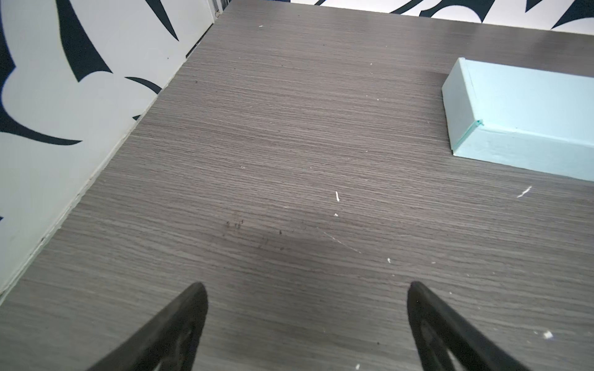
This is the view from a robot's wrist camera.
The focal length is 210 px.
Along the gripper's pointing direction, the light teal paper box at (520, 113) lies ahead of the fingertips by 14.4 centimetres.
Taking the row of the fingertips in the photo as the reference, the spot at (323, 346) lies below it.
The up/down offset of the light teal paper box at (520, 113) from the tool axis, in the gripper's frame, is 4.9 centimetres up.
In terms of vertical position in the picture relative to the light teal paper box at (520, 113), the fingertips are further down.
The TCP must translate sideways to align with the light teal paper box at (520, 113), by 21.3 centimetres right.
